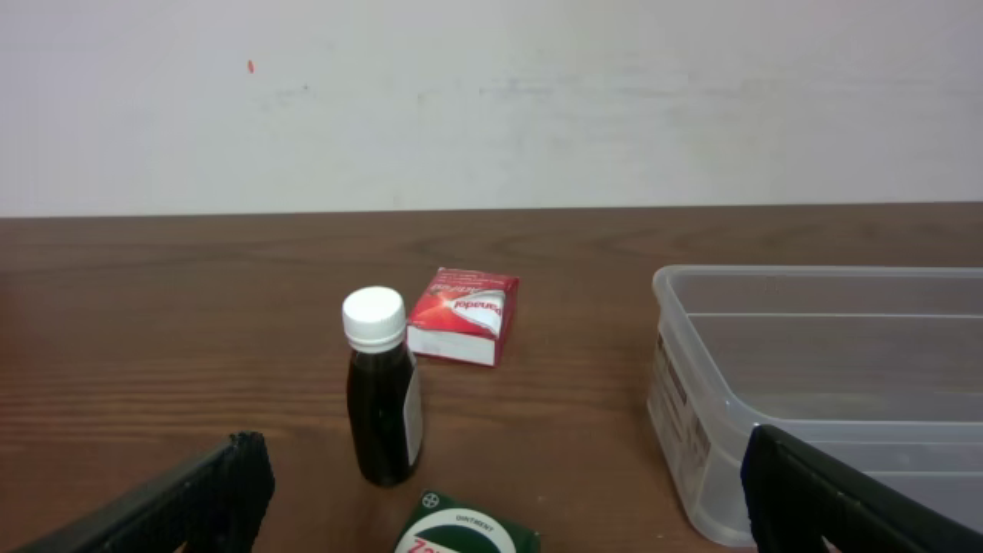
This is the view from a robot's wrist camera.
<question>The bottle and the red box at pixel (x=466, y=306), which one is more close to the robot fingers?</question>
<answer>The bottle</answer>
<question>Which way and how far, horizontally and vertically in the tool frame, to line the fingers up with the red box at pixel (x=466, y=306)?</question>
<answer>2.3 cm left, 11.3 cm down</answer>
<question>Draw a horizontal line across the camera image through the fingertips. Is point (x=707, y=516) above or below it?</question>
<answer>Below</answer>
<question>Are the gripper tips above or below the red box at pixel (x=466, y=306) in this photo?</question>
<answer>Below</answer>
